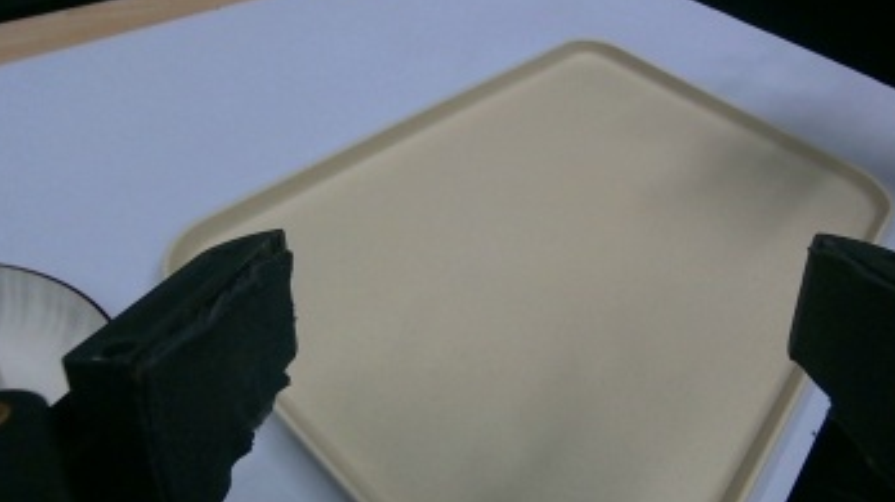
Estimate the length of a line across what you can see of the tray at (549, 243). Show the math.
True span ≈ 27.0 cm
Edges: (284, 181), (777, 432)
Span in the image = √((777 - 284)² + (432 - 181)²) = 553 px
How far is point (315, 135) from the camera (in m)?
0.349
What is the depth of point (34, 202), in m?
0.280
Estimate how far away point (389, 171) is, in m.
0.330
